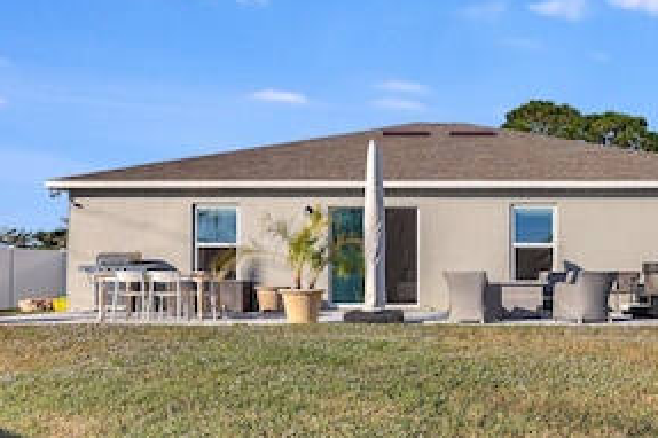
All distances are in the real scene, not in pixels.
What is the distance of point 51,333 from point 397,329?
13.7 feet

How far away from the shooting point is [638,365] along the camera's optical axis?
6781 millimetres

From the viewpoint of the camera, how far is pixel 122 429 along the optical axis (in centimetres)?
501

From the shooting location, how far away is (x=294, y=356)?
7574 mm

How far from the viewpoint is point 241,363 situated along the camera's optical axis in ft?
23.9

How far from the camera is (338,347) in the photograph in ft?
26.7

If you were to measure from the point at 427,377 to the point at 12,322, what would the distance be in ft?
27.0

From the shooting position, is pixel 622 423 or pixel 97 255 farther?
pixel 97 255

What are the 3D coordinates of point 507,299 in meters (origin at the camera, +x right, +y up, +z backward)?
(2.89, -1.30, -12.37)

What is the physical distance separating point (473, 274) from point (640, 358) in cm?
451

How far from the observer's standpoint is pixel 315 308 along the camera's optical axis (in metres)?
11.7

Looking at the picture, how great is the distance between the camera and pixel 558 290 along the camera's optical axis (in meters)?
12.0

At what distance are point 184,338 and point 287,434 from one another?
498 cm

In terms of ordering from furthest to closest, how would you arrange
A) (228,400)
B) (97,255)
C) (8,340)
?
(97,255)
(8,340)
(228,400)

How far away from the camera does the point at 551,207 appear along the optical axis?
46.9 ft

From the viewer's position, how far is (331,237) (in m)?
14.9

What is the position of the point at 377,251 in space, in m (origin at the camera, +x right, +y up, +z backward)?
(0.71, -0.47, -11.32)

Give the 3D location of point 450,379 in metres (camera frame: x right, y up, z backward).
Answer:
(0.98, -1.29, -6.17)

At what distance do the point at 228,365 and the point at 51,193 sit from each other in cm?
954

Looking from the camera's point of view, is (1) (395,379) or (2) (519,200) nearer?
(1) (395,379)

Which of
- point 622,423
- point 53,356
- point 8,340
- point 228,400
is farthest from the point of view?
point 8,340

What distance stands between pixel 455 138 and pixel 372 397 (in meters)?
12.4
